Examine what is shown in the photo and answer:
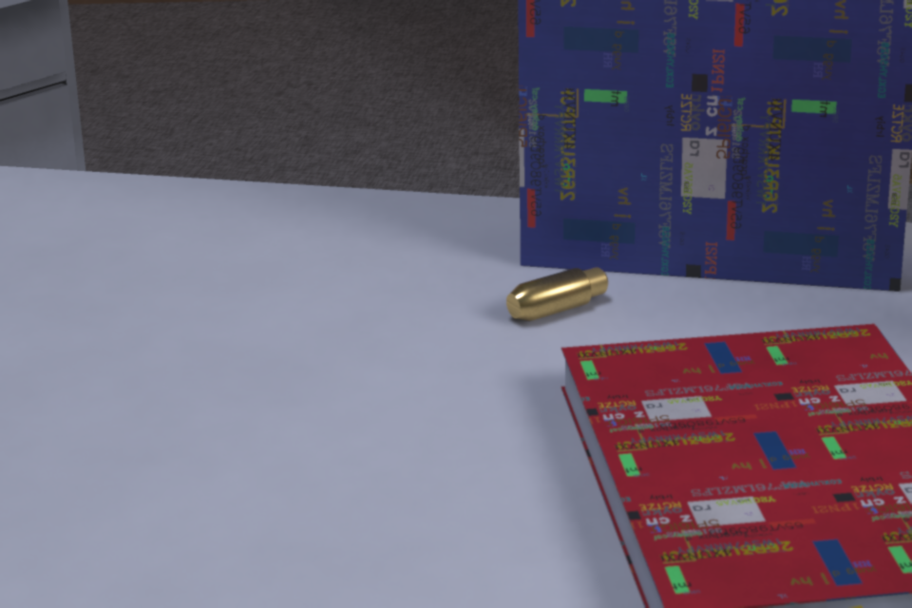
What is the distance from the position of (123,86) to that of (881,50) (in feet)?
8.247

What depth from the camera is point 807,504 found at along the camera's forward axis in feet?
2.546

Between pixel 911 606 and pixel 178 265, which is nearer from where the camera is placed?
pixel 911 606

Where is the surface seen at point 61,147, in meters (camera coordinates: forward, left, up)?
(2.172, 0.431, 0.170)

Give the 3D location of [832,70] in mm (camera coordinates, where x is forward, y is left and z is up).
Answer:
(958, -181, 112)

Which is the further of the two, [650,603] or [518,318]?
[518,318]

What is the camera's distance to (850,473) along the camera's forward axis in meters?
0.797

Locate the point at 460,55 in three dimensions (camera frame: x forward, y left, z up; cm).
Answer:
(344.7, -0.7, 43.0)

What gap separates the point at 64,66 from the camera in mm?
2144

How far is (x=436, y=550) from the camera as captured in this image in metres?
0.791

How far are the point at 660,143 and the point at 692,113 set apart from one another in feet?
0.074

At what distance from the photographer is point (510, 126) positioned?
3.120 metres

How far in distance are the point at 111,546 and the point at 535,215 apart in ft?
1.053

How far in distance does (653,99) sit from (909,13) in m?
0.130

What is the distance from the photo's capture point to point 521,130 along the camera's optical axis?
1.005m

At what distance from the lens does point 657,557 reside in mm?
744

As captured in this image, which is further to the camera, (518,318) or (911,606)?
(518,318)

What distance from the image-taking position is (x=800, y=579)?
0.729 metres

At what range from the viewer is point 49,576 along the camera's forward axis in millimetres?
780

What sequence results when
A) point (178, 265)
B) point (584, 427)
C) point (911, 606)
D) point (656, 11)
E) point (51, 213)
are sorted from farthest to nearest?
point (51, 213), point (178, 265), point (656, 11), point (584, 427), point (911, 606)

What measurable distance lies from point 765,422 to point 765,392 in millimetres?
27

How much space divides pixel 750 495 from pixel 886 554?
0.207 ft

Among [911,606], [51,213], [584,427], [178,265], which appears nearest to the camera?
[911,606]
